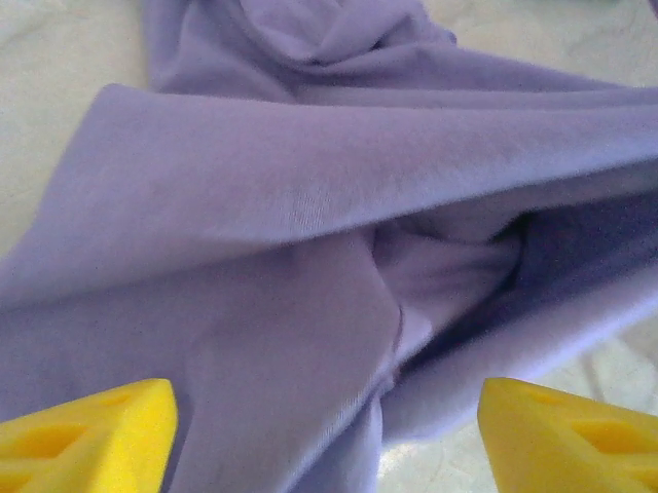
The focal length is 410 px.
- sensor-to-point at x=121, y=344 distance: 0.155 m
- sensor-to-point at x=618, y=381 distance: 0.302 m
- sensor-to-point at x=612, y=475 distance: 0.055 m
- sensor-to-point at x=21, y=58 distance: 0.204 m
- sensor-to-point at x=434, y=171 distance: 0.099 m
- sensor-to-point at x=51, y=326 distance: 0.161 m
